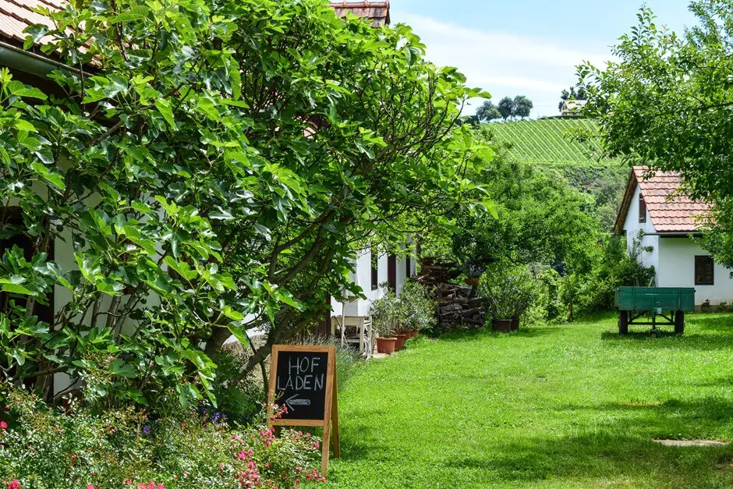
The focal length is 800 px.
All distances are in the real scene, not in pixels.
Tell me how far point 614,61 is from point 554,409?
14.9ft

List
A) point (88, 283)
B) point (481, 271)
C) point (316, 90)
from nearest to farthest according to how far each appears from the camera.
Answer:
point (88, 283) < point (316, 90) < point (481, 271)

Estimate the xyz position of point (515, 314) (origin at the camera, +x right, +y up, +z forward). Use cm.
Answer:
(433, -205, 2341)

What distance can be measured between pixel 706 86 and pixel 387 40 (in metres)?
4.16

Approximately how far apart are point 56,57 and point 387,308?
13.9 m

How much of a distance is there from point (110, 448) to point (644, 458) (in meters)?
5.33

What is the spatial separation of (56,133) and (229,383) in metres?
3.83

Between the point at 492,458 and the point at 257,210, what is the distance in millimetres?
3795

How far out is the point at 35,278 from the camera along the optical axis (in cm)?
406

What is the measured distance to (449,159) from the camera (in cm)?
720

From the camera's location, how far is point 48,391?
252 inches

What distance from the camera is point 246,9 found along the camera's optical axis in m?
5.93

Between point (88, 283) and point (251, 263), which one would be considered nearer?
point (88, 283)

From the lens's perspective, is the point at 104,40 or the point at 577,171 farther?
the point at 577,171

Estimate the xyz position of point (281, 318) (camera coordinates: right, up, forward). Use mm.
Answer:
(-883, -773, 8375)

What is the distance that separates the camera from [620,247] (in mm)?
31234

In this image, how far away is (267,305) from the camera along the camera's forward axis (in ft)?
16.6

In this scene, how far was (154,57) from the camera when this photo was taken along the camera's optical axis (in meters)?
4.83

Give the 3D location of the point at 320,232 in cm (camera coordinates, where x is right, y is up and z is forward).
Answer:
(-39, 11, 682)

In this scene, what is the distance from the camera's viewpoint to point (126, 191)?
16.4ft

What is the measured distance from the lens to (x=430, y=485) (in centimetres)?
671

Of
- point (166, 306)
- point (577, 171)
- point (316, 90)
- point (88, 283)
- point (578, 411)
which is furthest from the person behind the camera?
point (577, 171)

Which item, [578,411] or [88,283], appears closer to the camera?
[88,283]
